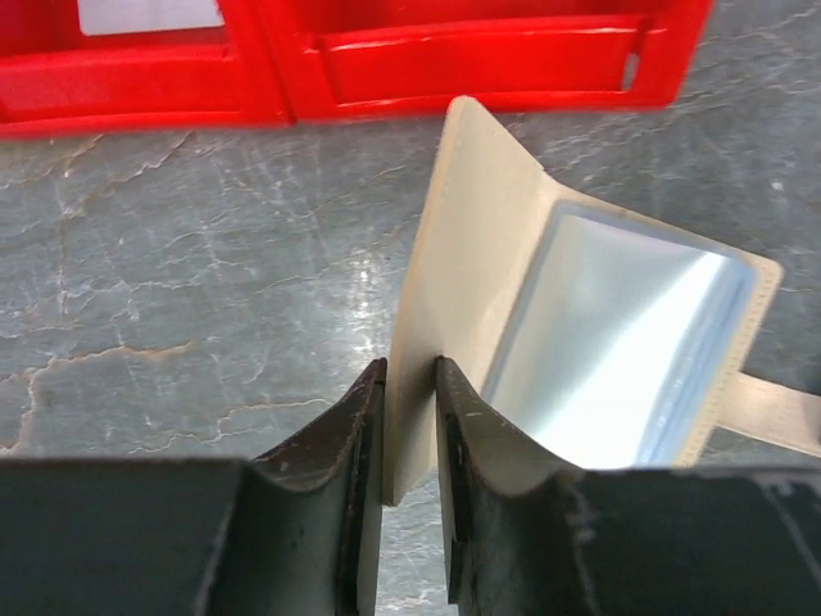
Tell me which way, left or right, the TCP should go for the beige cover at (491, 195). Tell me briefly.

To reach the beige cover at (491, 195), the hand has to go right.

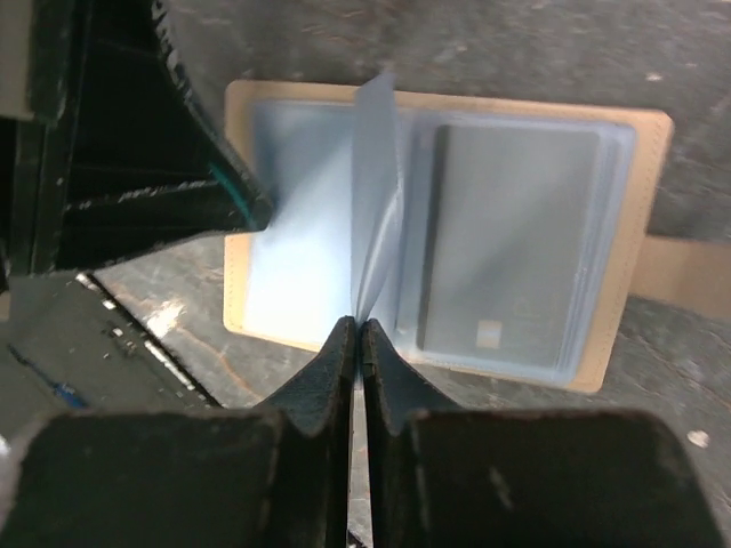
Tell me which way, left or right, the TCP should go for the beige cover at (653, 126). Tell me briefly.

To reach the beige cover at (653, 126), the hand has to go right.

